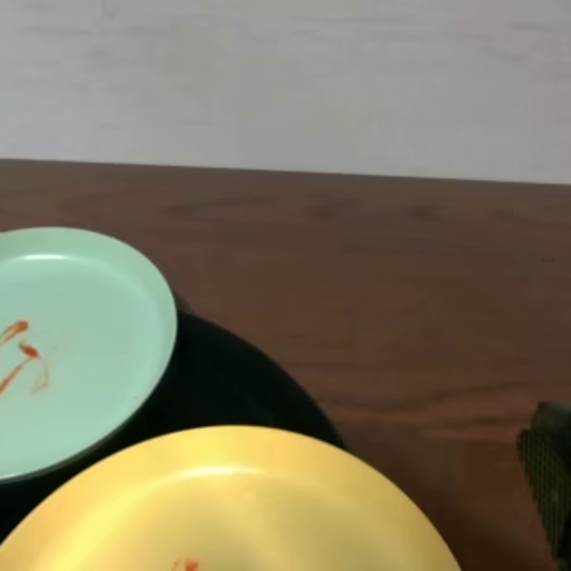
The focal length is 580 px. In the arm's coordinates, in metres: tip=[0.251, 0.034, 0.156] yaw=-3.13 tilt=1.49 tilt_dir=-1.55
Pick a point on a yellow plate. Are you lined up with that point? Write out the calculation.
Yellow plate: pixel (229, 491)
Spot straight below the gripper: below the picture
Gap right in the picture ≈ 0.000 m
Gap up in the picture ≈ 0.106 m
Picture right, in the arm's axes = (cos(yaw), sin(yaw)) = (cos(-3.13), sin(-3.13)) = (-1.000, -0.012)
Picture up, in the arm's axes = (-sin(yaw), cos(yaw)) = (0.012, -1.000)
Move = gap right · picture right + gap up · picture up = 0.000 · (-1.000, -0.012) + 0.106 · (0.012, -1.000) = (0.001, -0.106) m
Target = tip + move = (0.251, 0.034) + (0.001, -0.106) = (0.252, -0.072) m
Distance to move = √(0.001² + (-0.106)²) = 0.106 m
Lined up (within 0.02 m)? 0.106 ≥ 0.02, so no
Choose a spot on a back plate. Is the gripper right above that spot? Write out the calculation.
Back plate: pixel (16, 366)
Spot straight below the gripper: below the picture
Gap right in the picture ≈ -0.121 m
Gap up in the picture ≈ 0.187 m
Picture right, in the arm's axes = (cos(yaw), sin(yaw)) = (cos(-3.13), sin(-3.13)) = (-1.000, -0.012)
Picture up, in the arm's axes = (-sin(yaw), cos(yaw)) = (0.012, -1.000)
Move = gap right · picture right + gap up · picture up = -0.121 · (-1.000, -0.012) + 0.187 · (0.012, -1.000) = (0.123, -0.186) m
Target = tip + move = (0.251, 0.034) + (0.123, -0.186) = (0.374, -0.152) m
Distance to move = √(0.123² + (-0.186)²) = 0.223 m
Lined up (within 0.02 m)? 0.223 ≥ 0.02, so no
